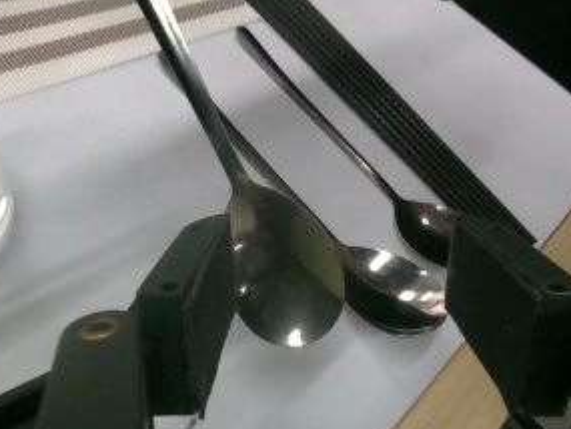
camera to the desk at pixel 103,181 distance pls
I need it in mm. 181 millimeters.
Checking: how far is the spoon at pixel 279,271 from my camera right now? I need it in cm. 12.8 centimeters.
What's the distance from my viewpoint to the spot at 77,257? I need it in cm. 16.2 centimeters.
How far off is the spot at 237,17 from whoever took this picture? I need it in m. 0.260 meters.
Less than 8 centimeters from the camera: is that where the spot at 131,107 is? Nope.
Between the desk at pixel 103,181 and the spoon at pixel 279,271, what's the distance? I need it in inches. 3.8 inches.
